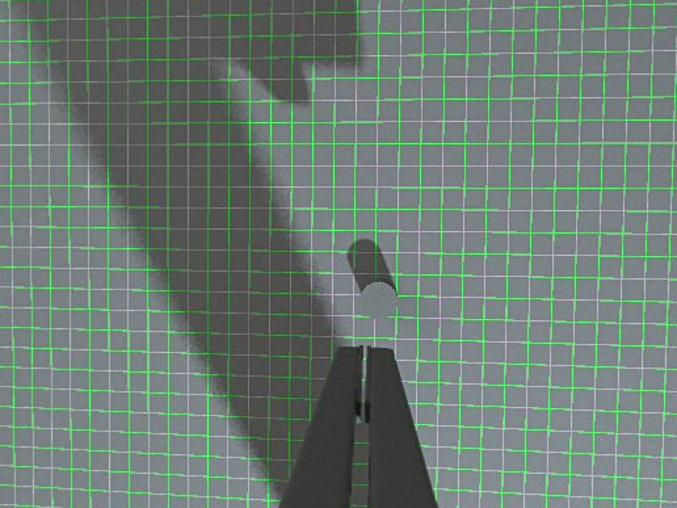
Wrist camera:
Question: Say whether the cap at (x=379, y=298) sits closer to the lens than the point at (x=228, y=1) does. (yes/no)
Answer: yes

Question: Given the point at (x=650, y=344) and the point at (x=34, y=89), return the one closer to the camera. Use a full sentence.
Answer: Between the point at (x=34, y=89) and the point at (x=650, y=344), the nearer to the camera turns out to be the point at (x=650, y=344).

Question: How far away does the point at (x=243, y=97) sit from the point where this was shot? Report lengths in millimetres. Roughly is fine. Use a full sentence.
Answer: The range from the camera to the point at (x=243, y=97) is 244 mm.

Question: camera to the point at (x=539, y=437) distance pls
Report lengths in millimetres. Roughly is fine. Use a full sentence.
Answer: The z-distance from the camera to the point at (x=539, y=437) is 219 mm.

Question: depth from camera for the point at (x=538, y=109)
Report lengths in millimetres. Roughly is fine. Tell me briefly.
Answer: The depth of the point at (x=538, y=109) is 214 mm.

